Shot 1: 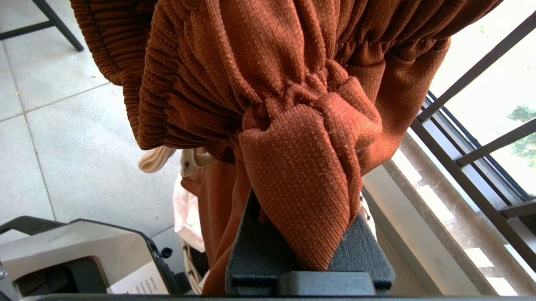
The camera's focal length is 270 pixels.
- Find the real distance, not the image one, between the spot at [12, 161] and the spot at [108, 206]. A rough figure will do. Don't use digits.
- Forty centimetres.
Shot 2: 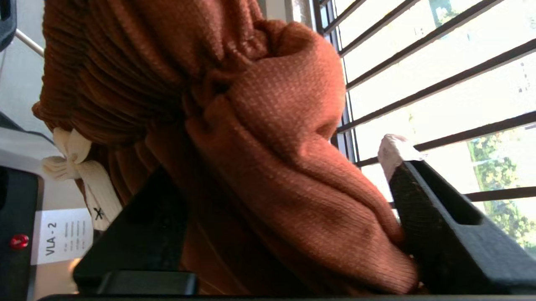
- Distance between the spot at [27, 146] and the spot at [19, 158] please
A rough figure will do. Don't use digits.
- Three centimetres.
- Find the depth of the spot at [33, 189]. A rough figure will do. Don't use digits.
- Fifty-eight centimetres.
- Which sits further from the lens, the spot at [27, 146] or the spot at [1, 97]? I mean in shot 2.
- The spot at [1, 97].
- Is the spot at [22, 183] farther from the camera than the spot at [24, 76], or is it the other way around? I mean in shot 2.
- The spot at [24, 76].
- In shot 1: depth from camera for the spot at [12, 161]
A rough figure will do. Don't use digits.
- Ninety-one centimetres.
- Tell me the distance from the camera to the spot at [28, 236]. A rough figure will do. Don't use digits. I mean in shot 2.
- Fifty-three centimetres.
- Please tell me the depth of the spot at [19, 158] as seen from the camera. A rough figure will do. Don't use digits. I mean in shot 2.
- Fifty-seven centimetres.
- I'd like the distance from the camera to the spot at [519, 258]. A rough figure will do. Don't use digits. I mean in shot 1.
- Fifty-four centimetres.
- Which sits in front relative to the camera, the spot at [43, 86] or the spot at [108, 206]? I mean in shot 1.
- The spot at [108, 206].
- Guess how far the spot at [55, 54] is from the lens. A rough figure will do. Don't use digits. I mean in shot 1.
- One hundred fifteen centimetres.
